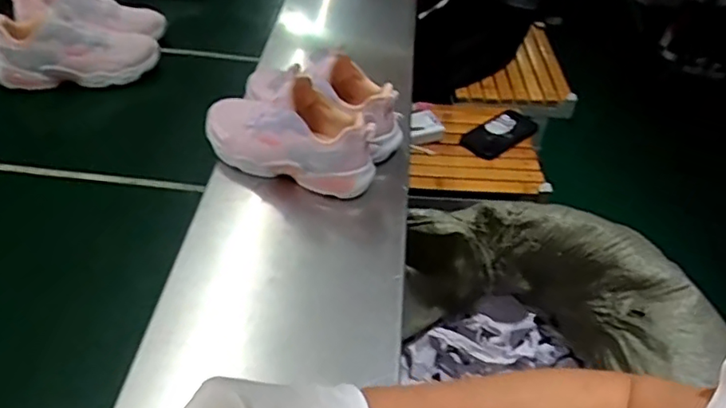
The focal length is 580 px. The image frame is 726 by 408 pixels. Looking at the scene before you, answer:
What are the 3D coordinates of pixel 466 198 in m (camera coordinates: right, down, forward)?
(0.178, -0.010, 0.992)

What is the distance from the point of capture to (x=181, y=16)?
1036mm

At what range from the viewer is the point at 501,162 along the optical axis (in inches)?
40.59

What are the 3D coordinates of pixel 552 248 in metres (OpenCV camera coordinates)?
(0.264, 0.062, 0.805)

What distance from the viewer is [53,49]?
2.584 ft

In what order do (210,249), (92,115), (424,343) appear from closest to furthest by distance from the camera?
(210,249), (92,115), (424,343)

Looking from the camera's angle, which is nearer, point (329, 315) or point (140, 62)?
point (329, 315)

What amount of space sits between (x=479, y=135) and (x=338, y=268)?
0.579 meters

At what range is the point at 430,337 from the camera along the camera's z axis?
904 mm

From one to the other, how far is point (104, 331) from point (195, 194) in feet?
0.626

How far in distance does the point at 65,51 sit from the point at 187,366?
1.707 feet

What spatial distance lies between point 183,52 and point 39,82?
0.203m

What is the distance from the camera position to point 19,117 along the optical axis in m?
0.827

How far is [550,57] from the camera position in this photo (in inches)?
53.69

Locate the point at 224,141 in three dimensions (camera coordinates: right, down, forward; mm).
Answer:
(-165, -75, 688)

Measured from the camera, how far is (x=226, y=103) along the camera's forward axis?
697 mm

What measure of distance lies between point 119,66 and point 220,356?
1.630 feet

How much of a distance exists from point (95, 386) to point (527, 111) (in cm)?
102.0

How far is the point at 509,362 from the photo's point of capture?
887mm

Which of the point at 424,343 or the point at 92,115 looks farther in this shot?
the point at 424,343

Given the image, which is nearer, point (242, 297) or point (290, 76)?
point (242, 297)

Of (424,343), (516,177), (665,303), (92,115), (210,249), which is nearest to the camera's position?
(210,249)

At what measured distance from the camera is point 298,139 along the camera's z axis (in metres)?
0.628
